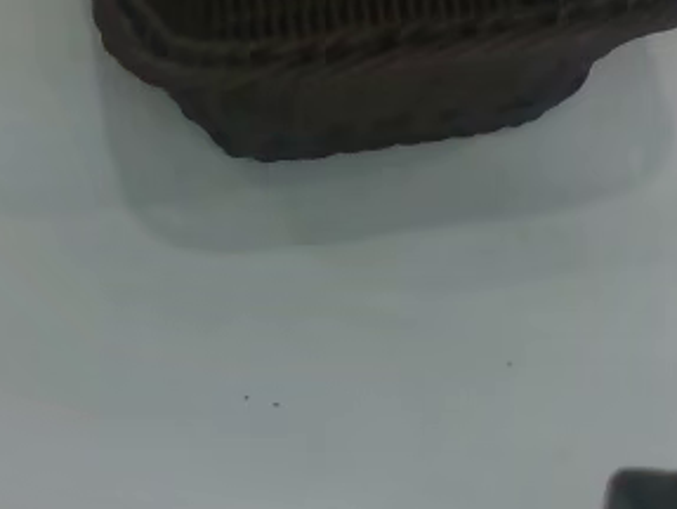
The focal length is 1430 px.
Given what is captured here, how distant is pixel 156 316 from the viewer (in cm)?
47.1

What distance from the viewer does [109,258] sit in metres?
0.48

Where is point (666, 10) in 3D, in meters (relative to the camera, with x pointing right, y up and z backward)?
(0.094, 0.070, -0.420)

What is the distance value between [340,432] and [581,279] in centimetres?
10.1

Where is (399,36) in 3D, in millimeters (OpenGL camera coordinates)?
(17, 61, -403)

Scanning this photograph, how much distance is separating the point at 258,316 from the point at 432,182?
8.3 cm

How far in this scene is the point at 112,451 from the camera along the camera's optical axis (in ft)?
1.47

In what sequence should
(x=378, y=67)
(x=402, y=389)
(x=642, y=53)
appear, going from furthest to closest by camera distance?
(x=642, y=53) > (x=402, y=389) > (x=378, y=67)

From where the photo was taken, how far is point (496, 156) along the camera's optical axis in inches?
20.34

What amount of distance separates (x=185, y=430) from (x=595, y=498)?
129mm

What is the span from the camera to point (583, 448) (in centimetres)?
46.4

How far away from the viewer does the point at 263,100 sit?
417 mm

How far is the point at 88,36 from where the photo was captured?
52.4cm

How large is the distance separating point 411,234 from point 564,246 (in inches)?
2.08

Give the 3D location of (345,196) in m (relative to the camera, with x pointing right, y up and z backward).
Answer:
(0.003, 0.020, -0.502)

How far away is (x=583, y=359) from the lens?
0.48 metres

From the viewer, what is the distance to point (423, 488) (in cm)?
45.2

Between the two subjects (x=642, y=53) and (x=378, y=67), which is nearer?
(x=378, y=67)

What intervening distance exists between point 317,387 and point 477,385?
0.171 ft

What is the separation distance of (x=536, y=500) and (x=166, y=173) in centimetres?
16.7

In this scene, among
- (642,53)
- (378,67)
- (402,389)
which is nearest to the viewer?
(378,67)

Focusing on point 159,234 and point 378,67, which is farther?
point 159,234
